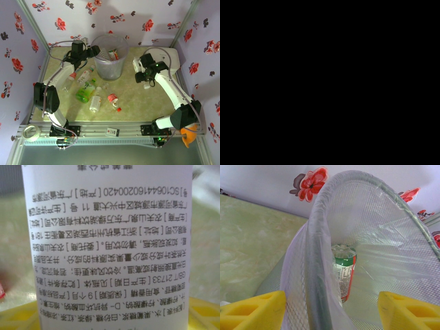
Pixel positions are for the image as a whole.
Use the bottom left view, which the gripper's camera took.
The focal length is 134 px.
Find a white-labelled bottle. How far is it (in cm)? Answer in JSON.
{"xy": [106, 240], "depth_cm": 5.3}
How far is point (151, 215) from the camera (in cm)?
5.4
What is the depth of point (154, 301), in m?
0.057
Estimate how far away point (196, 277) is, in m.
0.292
